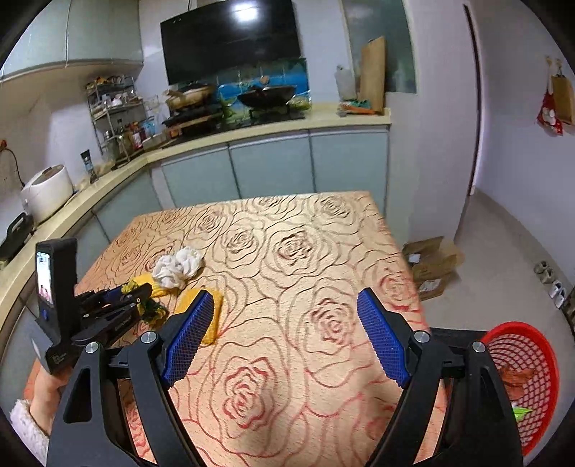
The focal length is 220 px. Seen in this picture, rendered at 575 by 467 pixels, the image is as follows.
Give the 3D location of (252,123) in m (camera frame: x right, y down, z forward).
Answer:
(-0.159, -0.543, 0.959)

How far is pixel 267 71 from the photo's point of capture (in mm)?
1127

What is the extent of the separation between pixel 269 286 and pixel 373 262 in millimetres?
148

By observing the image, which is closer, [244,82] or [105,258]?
[105,258]

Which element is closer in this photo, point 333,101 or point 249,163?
point 249,163

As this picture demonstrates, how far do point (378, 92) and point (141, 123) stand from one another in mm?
1445

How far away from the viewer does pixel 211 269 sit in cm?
33.1

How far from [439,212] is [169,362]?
106.3cm

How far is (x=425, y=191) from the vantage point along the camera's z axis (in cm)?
76.2

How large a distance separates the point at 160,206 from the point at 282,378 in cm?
112.0

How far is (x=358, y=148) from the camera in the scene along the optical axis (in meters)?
0.919

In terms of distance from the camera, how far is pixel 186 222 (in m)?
0.472

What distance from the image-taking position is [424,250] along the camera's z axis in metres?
0.907

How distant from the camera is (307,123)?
2.821ft

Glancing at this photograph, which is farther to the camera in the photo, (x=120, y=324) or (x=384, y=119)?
(x=384, y=119)

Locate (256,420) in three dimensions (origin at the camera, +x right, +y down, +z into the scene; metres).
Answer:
(-0.027, 0.170, 0.150)

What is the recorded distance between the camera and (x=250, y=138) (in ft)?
2.942
